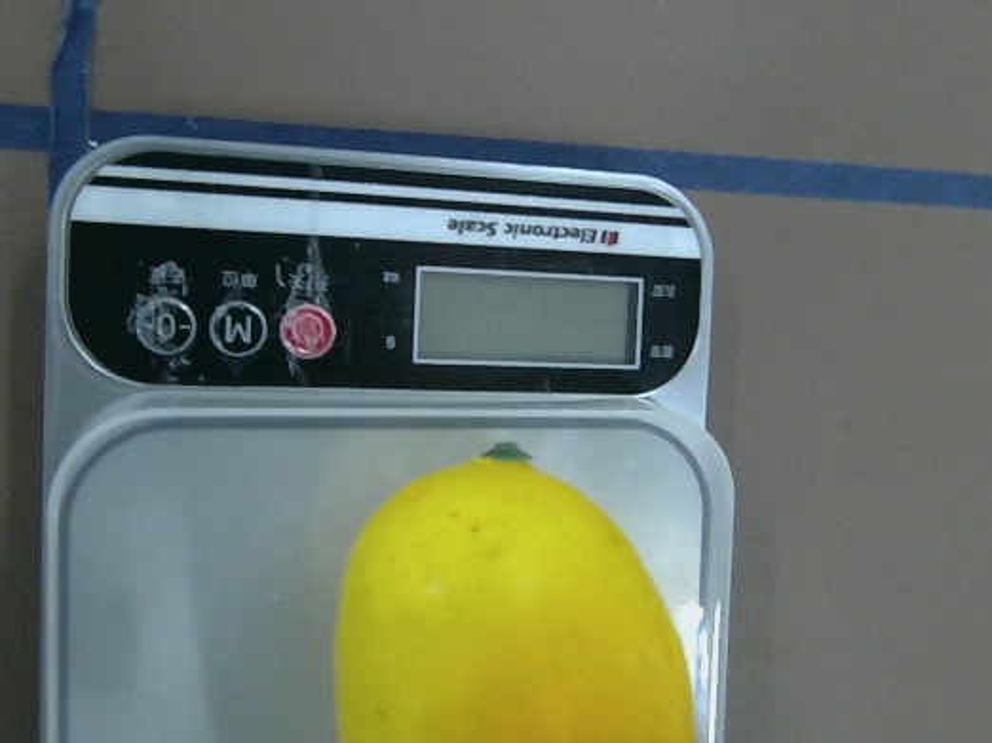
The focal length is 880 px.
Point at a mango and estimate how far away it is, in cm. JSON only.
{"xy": [508, 656], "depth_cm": 15.1}
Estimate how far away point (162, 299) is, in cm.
18.6
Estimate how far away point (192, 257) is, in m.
0.187
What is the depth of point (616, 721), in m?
0.151
